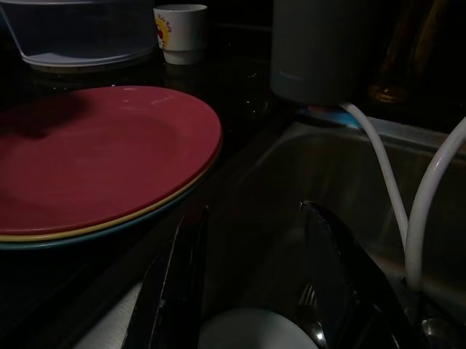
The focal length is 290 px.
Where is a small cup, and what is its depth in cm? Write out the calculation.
Location: (180, 23)
Edge pixels: (158, 34), (205, 34)
Apparent size = 205 - 158 = 47 px
Actual size ≈ 7.4 cm
Depth = focal length * actual size / apparent size = 290 * 7.4 / 47 = 45.7 cm
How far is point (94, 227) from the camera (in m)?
0.161
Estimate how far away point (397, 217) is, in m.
0.302
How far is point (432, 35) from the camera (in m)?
0.307
